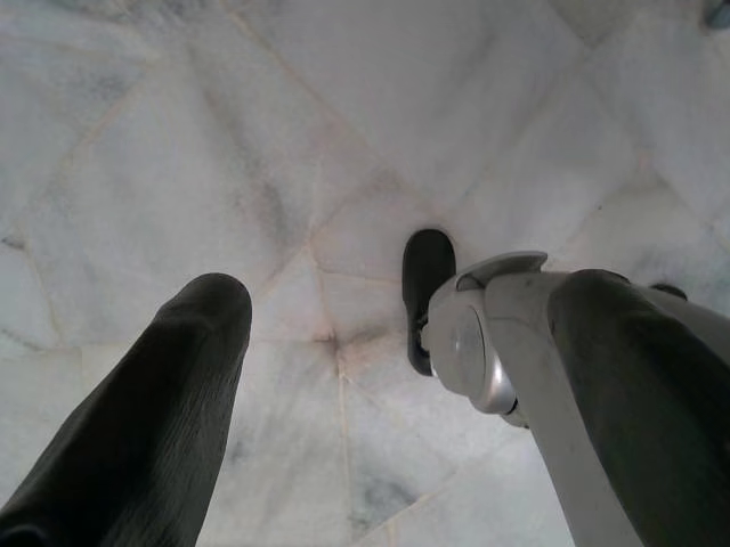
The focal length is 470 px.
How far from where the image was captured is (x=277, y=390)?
0.621m

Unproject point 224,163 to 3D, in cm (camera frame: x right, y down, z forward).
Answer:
(-18.5, -13.9, 59.1)

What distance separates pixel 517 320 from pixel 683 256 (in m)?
0.526

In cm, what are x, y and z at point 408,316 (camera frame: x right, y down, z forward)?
(5.2, 5.7, 59.6)

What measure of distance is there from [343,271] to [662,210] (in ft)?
1.385

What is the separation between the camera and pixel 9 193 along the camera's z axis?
1.970 feet

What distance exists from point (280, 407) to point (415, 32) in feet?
1.693

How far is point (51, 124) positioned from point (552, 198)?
65.2 cm

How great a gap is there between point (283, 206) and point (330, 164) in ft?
0.265

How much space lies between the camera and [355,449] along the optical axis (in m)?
0.629

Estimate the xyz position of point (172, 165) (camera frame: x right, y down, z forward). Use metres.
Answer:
(-0.252, -0.136, 0.593)

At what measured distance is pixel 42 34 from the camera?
582 millimetres

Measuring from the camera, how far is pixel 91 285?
61.3 cm

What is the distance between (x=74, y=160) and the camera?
594mm

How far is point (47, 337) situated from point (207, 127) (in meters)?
0.360

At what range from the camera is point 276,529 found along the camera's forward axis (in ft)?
2.112

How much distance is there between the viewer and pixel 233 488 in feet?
2.093

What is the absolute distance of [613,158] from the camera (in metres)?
0.590
